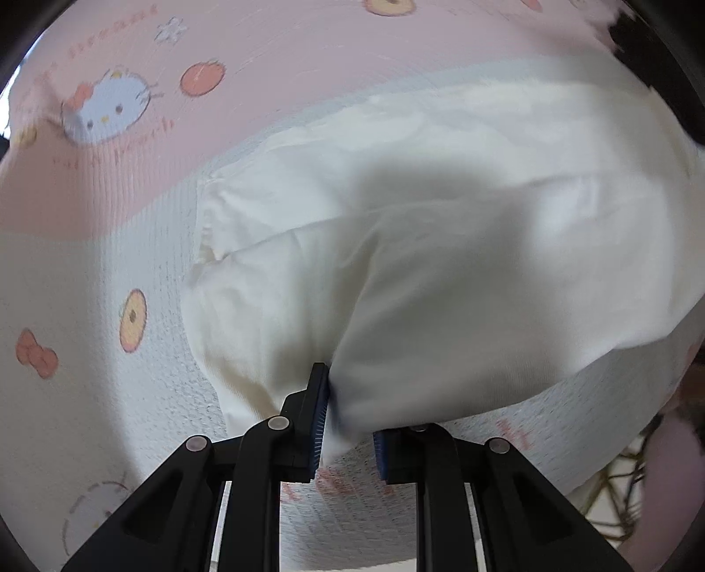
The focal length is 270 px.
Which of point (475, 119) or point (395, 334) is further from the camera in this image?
point (475, 119)

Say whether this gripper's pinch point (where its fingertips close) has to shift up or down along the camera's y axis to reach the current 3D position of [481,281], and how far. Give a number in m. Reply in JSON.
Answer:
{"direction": "up", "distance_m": 0.040}

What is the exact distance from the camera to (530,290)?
9.5cm

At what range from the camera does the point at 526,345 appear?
0.285ft

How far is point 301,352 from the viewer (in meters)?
0.12

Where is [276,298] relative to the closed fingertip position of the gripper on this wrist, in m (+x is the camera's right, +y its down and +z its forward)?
(-0.036, -0.032, 0.000)

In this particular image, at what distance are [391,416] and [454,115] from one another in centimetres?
20.8

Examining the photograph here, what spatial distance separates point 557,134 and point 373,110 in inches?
6.06

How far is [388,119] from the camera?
17.5cm

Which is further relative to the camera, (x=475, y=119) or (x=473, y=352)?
(x=475, y=119)

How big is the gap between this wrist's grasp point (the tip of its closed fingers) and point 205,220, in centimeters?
15.6

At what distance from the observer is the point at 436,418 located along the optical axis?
8.1cm

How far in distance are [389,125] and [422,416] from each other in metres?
0.19

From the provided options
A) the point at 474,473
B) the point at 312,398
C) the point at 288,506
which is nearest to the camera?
the point at 474,473

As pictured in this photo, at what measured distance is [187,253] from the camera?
194 millimetres

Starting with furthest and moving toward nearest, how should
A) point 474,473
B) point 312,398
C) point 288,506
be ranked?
point 288,506
point 312,398
point 474,473

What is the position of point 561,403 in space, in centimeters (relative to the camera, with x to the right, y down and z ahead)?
(12.3, 6.4, 11.3)

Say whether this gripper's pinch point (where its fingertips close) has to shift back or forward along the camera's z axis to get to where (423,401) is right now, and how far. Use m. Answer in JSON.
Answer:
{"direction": "back", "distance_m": 0.048}

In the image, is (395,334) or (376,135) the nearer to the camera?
(395,334)

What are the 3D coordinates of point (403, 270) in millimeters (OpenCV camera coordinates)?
(21, -9, 108)

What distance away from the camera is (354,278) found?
0.12 meters

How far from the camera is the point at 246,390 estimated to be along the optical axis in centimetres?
11.8

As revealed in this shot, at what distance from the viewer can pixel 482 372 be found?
0.09 m

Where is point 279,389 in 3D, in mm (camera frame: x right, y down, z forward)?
(-32, 44, 116)

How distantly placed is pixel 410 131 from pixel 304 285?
5.50 inches

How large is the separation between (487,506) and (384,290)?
85 millimetres
